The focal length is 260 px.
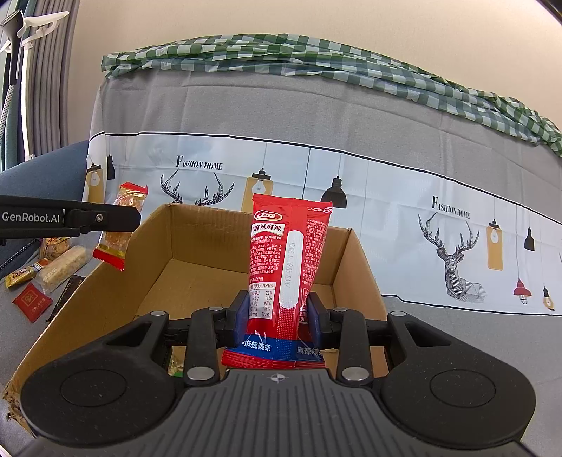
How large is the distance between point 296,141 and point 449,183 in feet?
1.25

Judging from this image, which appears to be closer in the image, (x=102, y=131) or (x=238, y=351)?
(x=238, y=351)

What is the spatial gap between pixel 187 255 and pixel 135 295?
12.1 cm

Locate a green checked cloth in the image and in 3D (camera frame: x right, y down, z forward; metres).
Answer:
(281, 56), at (0.009, -0.410, 0.506)

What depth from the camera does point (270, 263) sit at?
0.479 feet

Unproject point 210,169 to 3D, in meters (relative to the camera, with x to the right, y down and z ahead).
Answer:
(-0.153, -0.151, 0.579)

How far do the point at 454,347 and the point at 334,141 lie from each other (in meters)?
0.55

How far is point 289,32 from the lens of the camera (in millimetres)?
605

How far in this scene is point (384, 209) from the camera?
1.771ft

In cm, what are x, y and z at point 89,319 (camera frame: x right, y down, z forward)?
(-18.8, 8.3, 20.3)

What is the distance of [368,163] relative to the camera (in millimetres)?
544

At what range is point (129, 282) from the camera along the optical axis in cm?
28.3

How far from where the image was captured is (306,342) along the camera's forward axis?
0.392ft

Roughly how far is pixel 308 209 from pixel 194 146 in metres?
0.50

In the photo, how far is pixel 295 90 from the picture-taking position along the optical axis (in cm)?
53.2

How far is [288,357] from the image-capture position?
116 millimetres

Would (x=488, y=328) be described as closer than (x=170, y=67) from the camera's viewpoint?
Yes

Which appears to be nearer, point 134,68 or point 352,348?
point 352,348
